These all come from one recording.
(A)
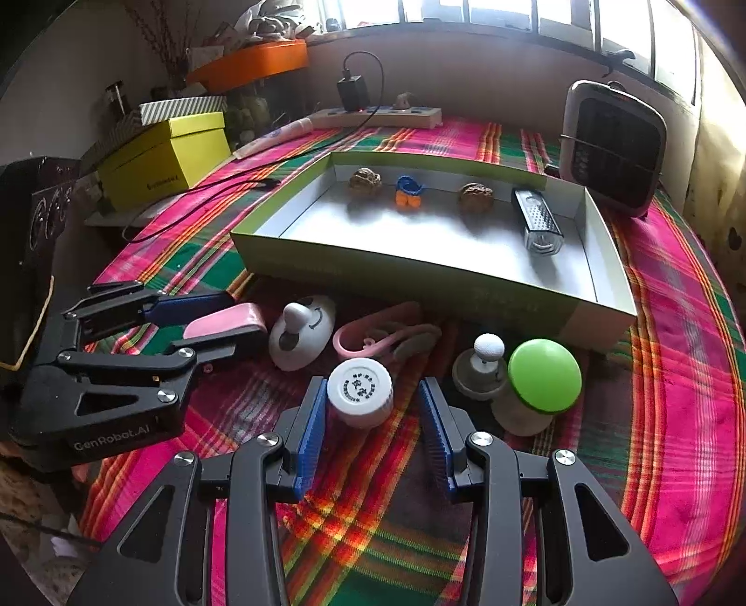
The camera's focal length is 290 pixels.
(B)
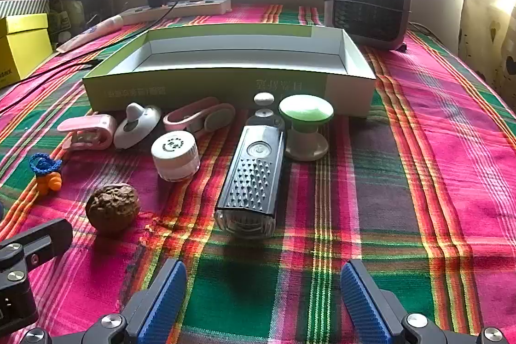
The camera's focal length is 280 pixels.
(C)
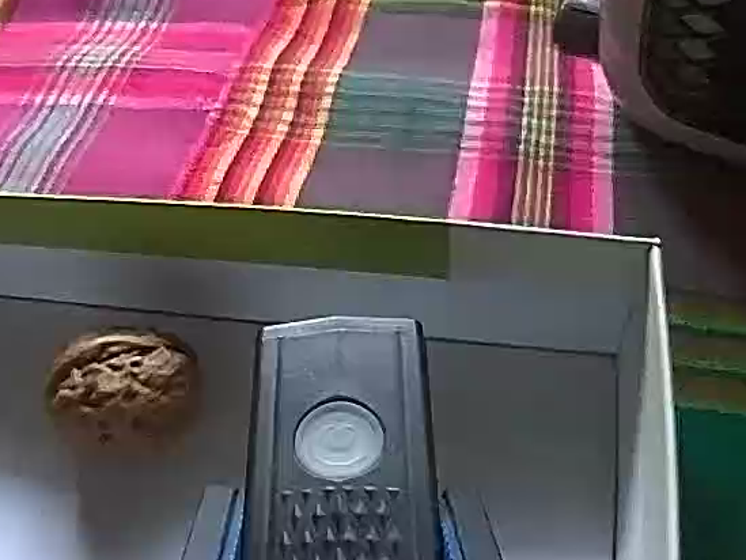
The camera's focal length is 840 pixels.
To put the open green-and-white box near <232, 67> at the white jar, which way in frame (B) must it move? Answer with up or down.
down

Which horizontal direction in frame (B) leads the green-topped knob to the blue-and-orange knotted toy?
left

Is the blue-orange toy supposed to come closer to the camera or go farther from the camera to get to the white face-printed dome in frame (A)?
closer

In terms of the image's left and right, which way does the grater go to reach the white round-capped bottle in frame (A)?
left

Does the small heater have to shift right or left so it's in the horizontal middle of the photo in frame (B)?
left

